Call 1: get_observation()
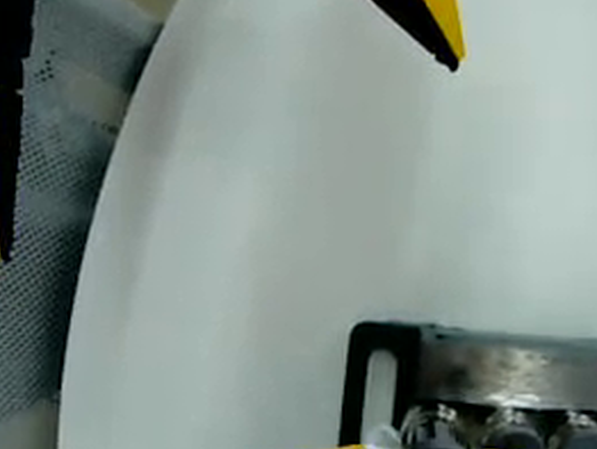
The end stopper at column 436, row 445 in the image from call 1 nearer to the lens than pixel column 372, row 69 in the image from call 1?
Yes.
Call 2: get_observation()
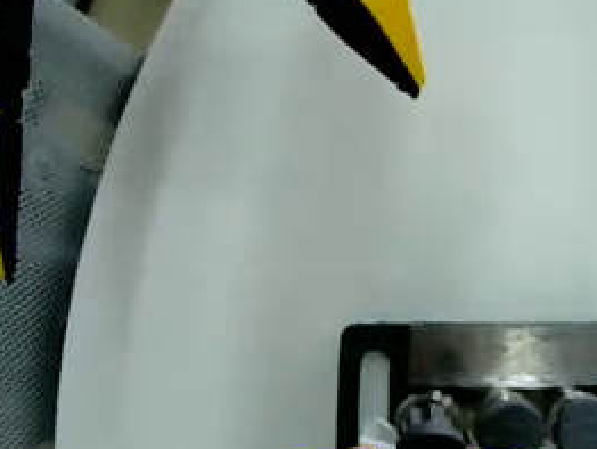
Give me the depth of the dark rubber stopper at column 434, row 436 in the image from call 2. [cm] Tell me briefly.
I'd say 11.2 centimeters.
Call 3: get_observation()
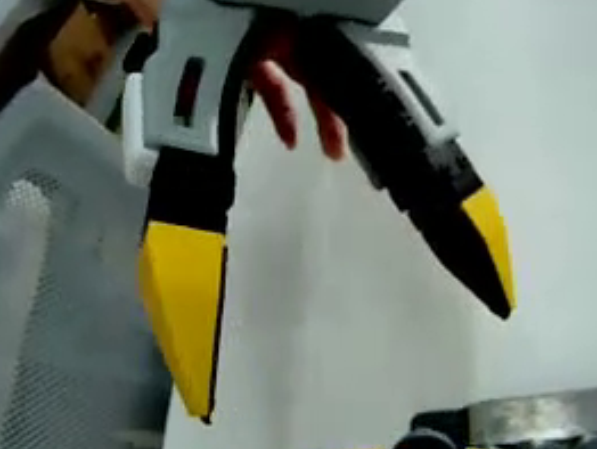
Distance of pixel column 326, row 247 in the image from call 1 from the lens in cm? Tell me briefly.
Close to 20.3 centimeters.
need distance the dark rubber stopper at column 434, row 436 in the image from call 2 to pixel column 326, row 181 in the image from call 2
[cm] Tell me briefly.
I'd say 12.7 centimeters.
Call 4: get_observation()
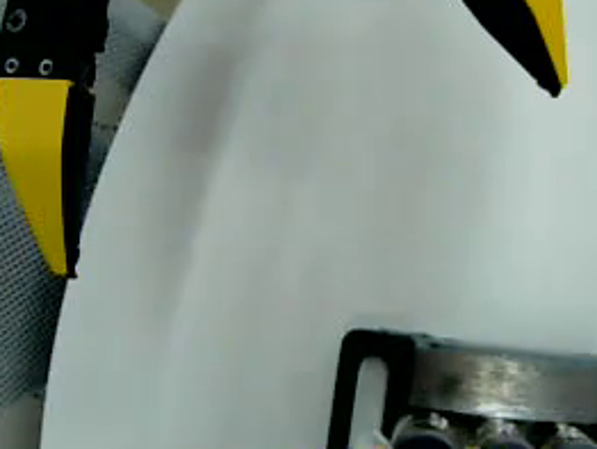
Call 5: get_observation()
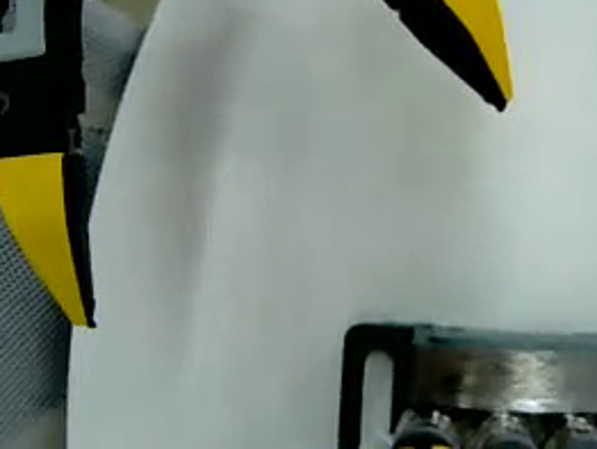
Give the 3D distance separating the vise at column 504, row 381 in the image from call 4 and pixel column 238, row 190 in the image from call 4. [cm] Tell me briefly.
Around 13.9 centimeters, point to point.
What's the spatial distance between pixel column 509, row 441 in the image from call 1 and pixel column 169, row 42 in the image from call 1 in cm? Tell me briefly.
Approximately 24.6 centimeters.
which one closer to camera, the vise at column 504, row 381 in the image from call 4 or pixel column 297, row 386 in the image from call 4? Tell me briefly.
The vise at column 504, row 381 in the image from call 4 is closer.
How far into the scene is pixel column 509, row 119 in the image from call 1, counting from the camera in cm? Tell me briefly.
About 19.1 centimeters.
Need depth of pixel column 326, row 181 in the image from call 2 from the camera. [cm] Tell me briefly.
Somewhere near 21.4 centimeters.
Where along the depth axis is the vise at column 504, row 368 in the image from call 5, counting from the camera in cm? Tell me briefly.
Somewhere near 13.3 centimeters.
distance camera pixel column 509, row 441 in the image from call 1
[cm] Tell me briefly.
Depth: 11.3 centimeters.
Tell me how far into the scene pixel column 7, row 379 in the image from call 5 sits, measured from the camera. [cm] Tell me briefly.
That's 24.8 centimeters.
